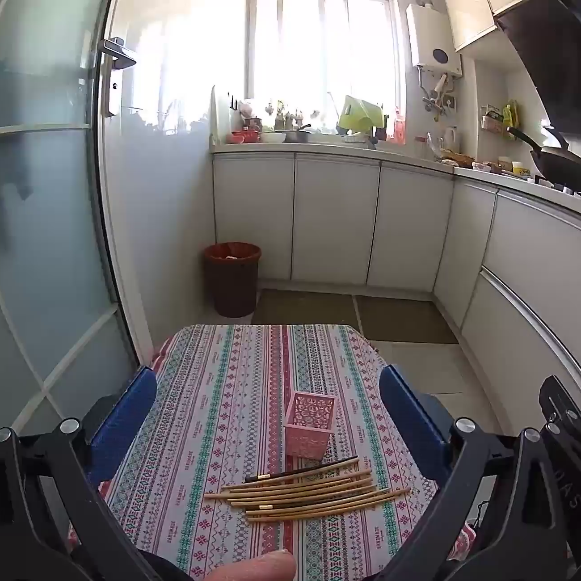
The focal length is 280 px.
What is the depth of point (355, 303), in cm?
142.6
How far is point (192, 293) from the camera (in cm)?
120.4
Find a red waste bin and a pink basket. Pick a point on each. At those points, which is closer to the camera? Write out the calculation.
Red waste bin: pixel (230, 263), depth ≈ 116.4 cm
Pink basket: pixel (310, 412), depth ≈ 45.7 cm
Comparison: 45.7 < 116.4
Closer to the camera: pink basket
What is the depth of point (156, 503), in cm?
32.6
